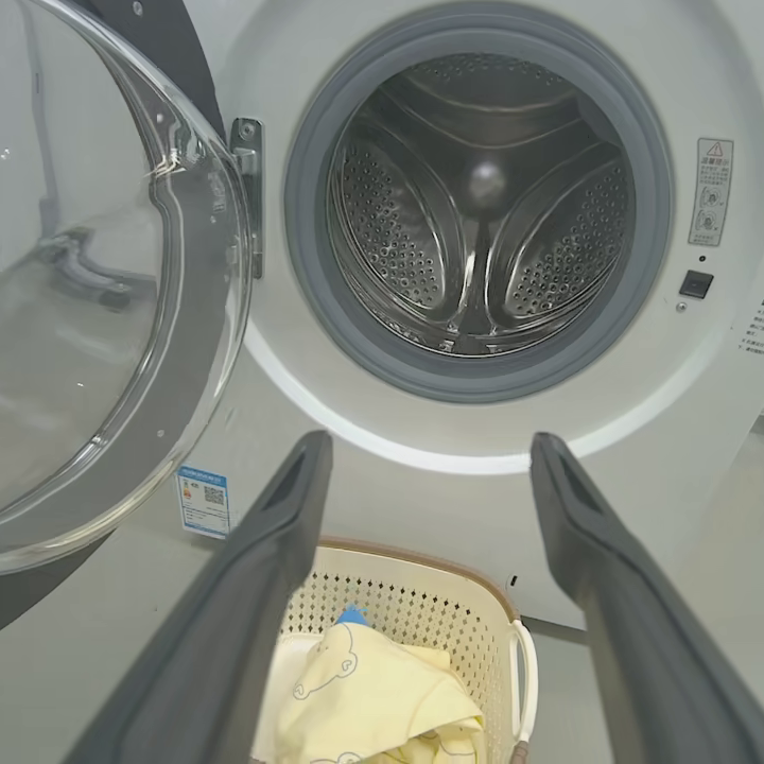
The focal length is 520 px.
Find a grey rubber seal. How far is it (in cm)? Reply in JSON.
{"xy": [473, 28], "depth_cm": 36.6}
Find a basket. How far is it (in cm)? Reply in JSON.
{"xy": [426, 601], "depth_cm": 56.0}
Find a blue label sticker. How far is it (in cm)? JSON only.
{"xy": [204, 497], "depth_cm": 63.3}
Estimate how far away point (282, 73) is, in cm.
40.9
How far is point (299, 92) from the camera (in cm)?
41.4
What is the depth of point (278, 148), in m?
0.437
